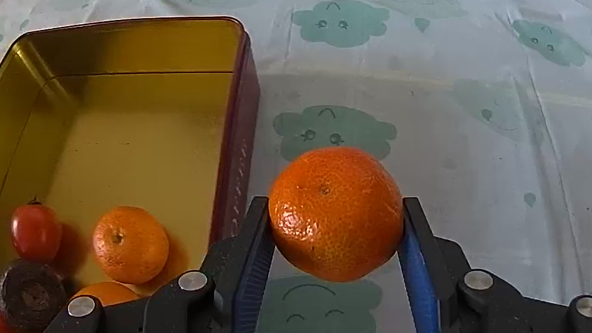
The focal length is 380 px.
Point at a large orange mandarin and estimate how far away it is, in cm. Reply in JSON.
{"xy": [337, 213], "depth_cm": 9.6}
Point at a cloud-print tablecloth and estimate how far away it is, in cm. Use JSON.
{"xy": [495, 34], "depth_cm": 26.7}
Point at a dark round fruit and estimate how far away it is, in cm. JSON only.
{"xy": [30, 294], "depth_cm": 12.5}
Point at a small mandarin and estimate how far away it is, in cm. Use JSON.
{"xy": [130, 244], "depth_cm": 14.6}
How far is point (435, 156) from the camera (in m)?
0.208
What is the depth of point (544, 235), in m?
0.180
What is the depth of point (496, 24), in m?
0.273
